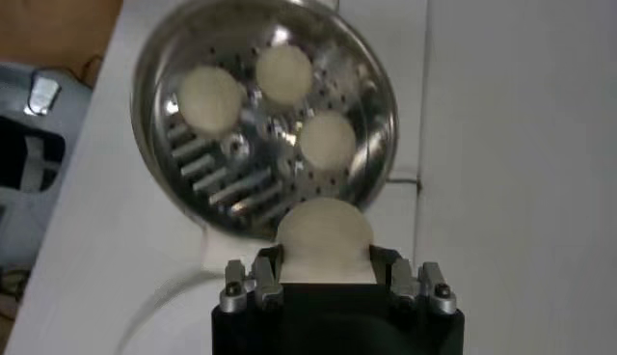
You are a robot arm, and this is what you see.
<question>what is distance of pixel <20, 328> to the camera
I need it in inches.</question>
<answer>16.4 in.</answer>
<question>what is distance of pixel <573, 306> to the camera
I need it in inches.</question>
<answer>24.0 in.</answer>
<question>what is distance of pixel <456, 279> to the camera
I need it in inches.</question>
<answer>22.3 in.</answer>
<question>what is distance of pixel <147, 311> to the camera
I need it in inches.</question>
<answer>18.1 in.</answer>
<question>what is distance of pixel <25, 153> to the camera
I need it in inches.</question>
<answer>33.1 in.</answer>
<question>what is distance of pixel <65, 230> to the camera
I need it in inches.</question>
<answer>17.8 in.</answer>
